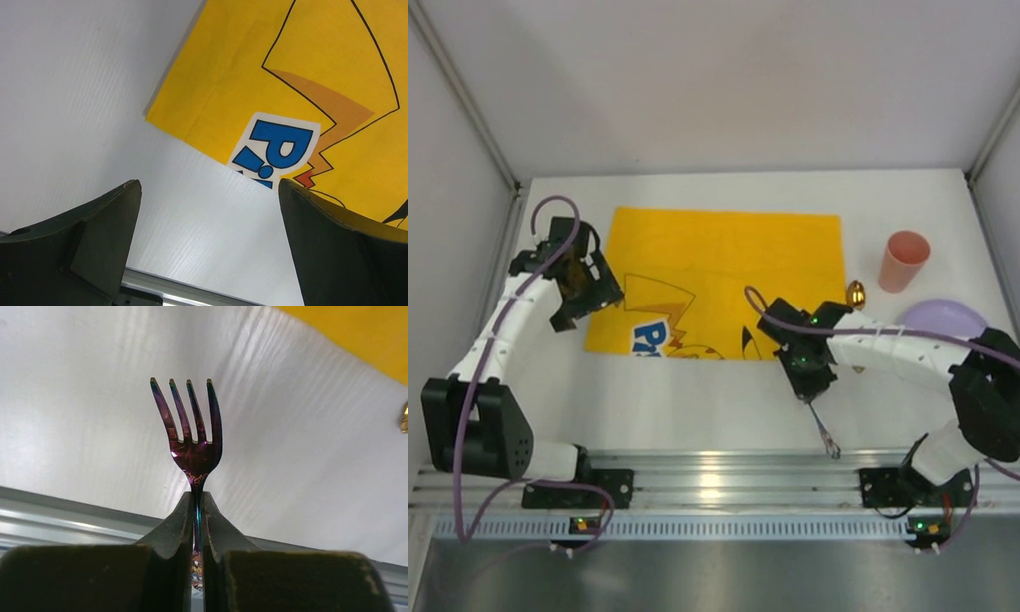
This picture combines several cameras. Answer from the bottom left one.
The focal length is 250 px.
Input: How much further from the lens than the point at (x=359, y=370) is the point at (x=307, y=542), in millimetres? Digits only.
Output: 124
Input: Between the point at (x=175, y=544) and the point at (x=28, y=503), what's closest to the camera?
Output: point at (x=175, y=544)
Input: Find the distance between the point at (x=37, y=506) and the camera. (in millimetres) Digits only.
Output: 214
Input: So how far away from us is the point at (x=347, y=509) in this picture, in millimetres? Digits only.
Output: 224
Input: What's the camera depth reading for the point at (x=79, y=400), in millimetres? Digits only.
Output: 147
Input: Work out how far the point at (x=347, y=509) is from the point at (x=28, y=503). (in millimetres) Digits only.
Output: 280
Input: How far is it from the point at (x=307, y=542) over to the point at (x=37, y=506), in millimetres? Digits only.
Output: 261
